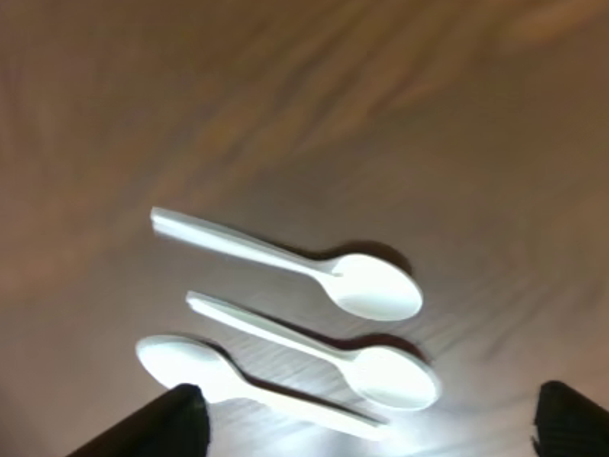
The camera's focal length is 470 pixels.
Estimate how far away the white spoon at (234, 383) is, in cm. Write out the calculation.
Physical size ≈ 17.2 cm
Edges: (137, 348), (382, 436)
Apparent size = √((382 - 137)² + (436 - 348)²) = 260 px
Distance from the camera = focal length · physical size / apparent size = 470 · 17.2 / 260 = 31.1 cm
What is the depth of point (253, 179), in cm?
27.6
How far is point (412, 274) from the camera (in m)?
0.298
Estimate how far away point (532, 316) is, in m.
0.313
